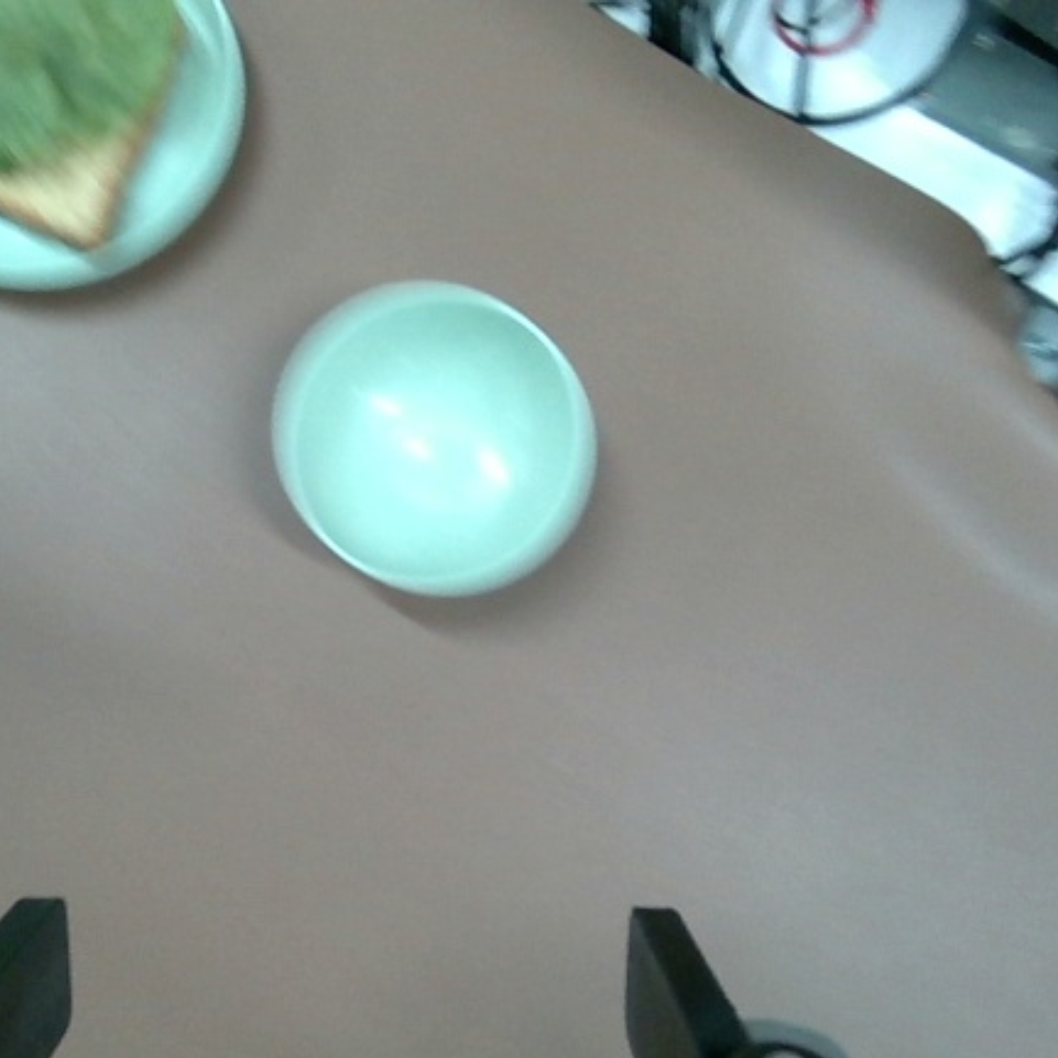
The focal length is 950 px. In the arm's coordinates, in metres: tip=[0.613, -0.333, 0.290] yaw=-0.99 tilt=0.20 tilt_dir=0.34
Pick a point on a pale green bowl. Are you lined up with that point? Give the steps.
Pale green bowl: at (437, 437)
Spot straight below the gripper: (362, 791)
Offset right in the picture ≈ 0.038 m
Offset up in the picture ≈ 0.168 m
Picture right, in the arm's axes = (cos(yaw), sin(yaw)) = (cos(-0.99), sin(-0.99)) = (0.549, -0.836)
Picture up, in the arm's axes = (-sin(yaw), cos(yaw)) = (0.836, 0.549)
Move = offset right × picture right + offset up × picture up = 0.038 × (0.549, -0.836) + 0.168 × (0.836, 0.549) = (0.161, 0.060) m
New position = tip + move = (0.613, -0.333) + (0.161, 0.060) = (0.774, -0.273) m
Distance to move = √(0.161² + 0.060²) = 0.172 m
Lined up (within 0.02 m)? 0.172 ≥ 0.02, so no
